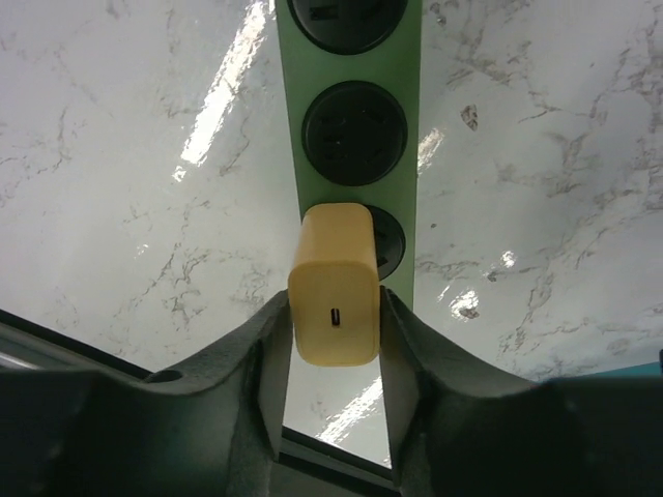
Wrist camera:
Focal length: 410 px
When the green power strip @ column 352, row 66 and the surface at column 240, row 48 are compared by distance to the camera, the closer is the green power strip @ column 352, row 66.
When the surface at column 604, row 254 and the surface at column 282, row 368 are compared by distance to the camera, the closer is the surface at column 282, row 368.
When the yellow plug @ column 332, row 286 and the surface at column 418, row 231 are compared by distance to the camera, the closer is the yellow plug @ column 332, row 286.
